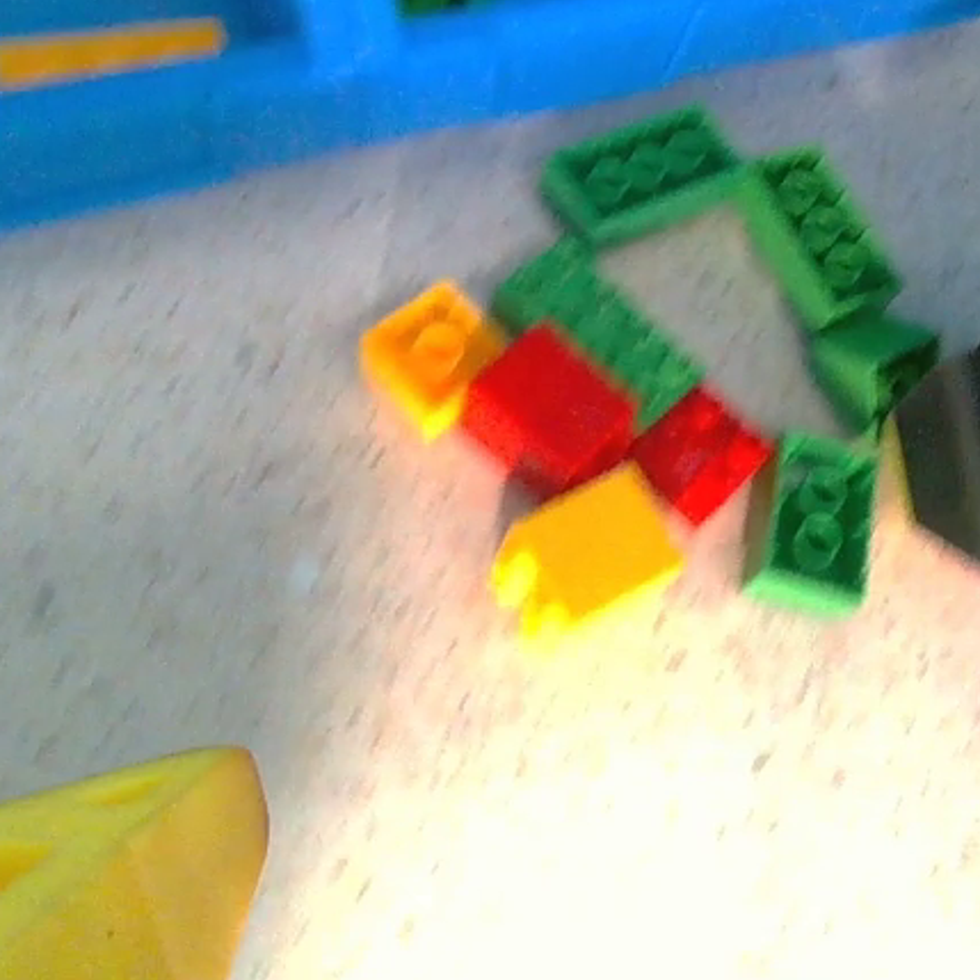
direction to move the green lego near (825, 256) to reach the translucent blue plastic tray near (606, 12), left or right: left
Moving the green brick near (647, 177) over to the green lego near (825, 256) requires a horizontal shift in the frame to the right.
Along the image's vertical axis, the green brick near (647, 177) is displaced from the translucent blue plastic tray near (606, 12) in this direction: down.
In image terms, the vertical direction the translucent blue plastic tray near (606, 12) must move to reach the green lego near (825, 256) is down.
